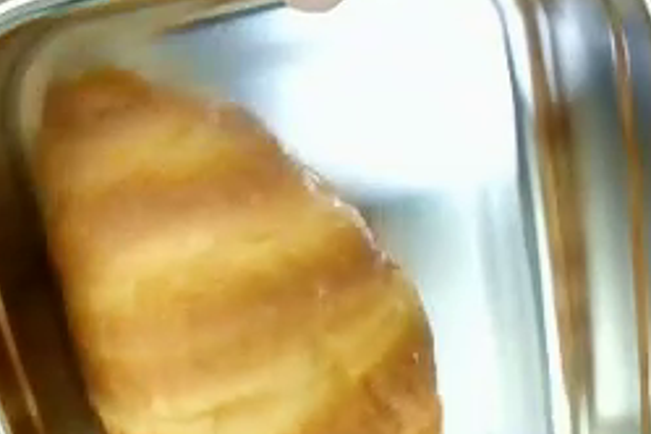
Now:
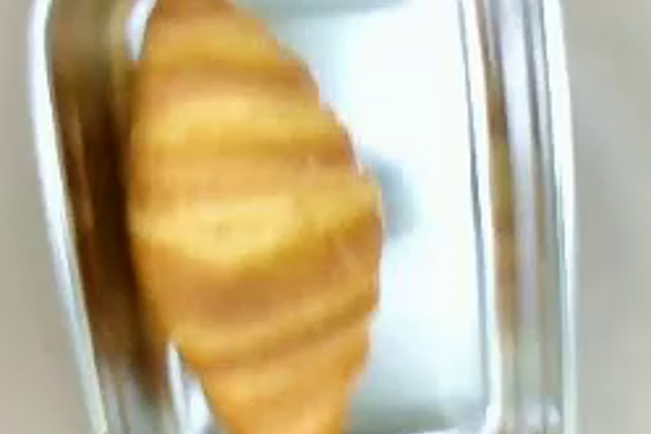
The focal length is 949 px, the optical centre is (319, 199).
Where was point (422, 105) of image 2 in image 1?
[457, 168]
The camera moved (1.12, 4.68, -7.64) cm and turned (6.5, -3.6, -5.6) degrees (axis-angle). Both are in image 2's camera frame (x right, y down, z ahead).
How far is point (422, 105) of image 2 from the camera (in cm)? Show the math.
Match in image 1: (457, 168)
Lens distortion: small
Without the rotation = (457, 168) rotated by (-6.5, 3.6, 5.6) degrees = (516, 293)
Parallax in y = 293 − 105 = 188 px
Pixels from centre = 293 − 199 = 94 px
Depth = (focal length × move down − pixels from centre × move ahead) ÷ parallax = (949 × 4.68 − 94 × (-7.64)) ÷ 188 = (4441.32 − (-718.16)) ÷ 188 = 5159.48 ÷ 188 = 27.4 cm
